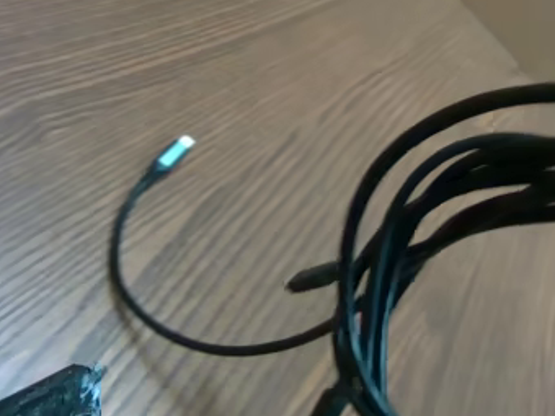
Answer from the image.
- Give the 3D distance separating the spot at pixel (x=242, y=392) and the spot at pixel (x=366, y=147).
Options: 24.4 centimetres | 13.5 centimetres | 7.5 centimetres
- 24.4 centimetres
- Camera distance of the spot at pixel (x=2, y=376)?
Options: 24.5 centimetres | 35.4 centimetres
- 24.5 centimetres
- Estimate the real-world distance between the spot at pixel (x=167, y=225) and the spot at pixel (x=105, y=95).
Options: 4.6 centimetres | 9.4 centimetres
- 9.4 centimetres
